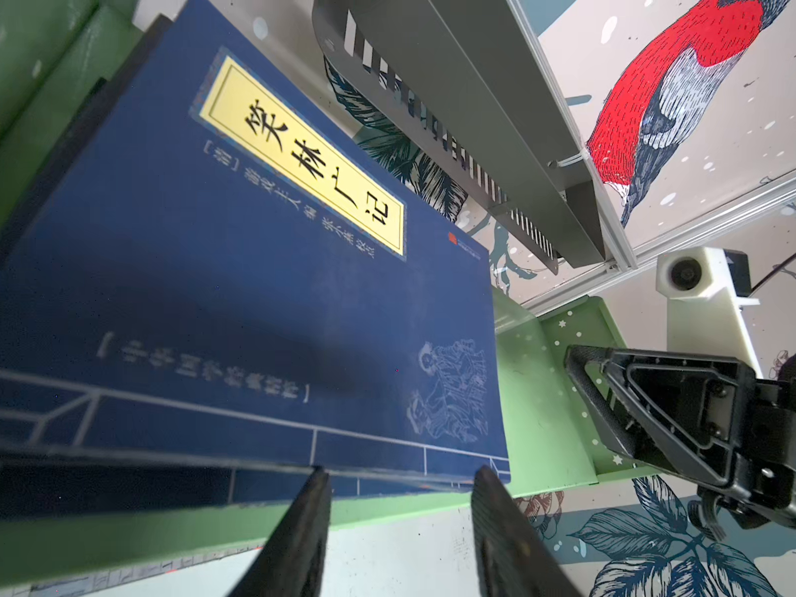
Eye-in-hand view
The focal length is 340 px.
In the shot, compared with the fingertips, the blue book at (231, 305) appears higher.
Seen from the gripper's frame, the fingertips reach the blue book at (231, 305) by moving 4.7 cm left, 4.3 cm up and 1.9 cm forward.
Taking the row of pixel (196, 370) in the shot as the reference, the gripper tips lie below it.
